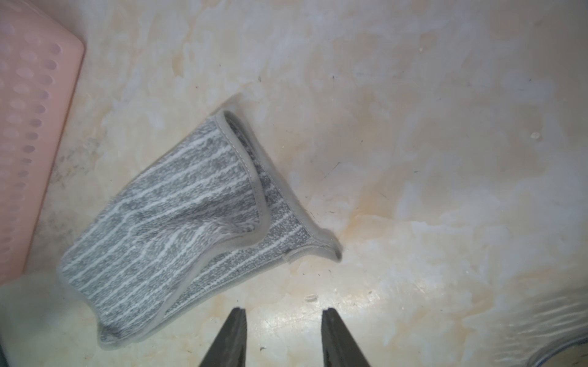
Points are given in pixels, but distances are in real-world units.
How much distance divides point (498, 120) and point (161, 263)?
10.88 inches

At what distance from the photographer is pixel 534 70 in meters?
0.117

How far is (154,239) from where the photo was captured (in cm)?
19.2

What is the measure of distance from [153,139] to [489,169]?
0.868ft

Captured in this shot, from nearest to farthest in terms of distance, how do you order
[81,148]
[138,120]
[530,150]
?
[530,150], [138,120], [81,148]

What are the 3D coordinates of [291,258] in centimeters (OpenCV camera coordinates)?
(0.0, 5.2, 17.0)

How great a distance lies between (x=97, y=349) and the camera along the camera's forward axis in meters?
0.251

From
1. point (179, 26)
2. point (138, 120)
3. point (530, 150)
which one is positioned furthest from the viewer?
point (138, 120)

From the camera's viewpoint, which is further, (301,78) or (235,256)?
(235,256)

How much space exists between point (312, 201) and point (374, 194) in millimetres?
45

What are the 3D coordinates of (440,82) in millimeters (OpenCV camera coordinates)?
(94, -64, 130)

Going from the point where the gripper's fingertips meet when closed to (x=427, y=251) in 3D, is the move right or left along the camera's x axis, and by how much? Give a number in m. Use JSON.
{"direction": "right", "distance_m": 0.093}

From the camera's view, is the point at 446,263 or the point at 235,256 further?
the point at 235,256

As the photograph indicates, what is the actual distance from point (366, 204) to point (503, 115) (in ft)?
0.304

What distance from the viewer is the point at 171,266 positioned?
190mm

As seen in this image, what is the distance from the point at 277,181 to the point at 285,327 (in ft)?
0.383

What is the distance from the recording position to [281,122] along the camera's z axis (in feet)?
0.526

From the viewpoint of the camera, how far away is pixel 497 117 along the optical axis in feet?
0.406

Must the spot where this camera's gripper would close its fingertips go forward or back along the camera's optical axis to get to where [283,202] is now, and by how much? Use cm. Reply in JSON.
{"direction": "forward", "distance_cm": 7.2}

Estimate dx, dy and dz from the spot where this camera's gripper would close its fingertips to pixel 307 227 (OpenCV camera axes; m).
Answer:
(0.012, -0.023, 0.068)

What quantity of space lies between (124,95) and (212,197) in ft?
0.440

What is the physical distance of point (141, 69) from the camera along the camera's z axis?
0.192 m

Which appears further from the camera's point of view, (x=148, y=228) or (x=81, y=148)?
(x=81, y=148)

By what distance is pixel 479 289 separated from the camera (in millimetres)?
135

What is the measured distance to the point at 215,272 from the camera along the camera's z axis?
0.188 metres

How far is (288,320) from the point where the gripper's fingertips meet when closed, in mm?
96

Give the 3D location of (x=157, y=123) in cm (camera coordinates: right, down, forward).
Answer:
(-12.5, -5.9, 19.2)
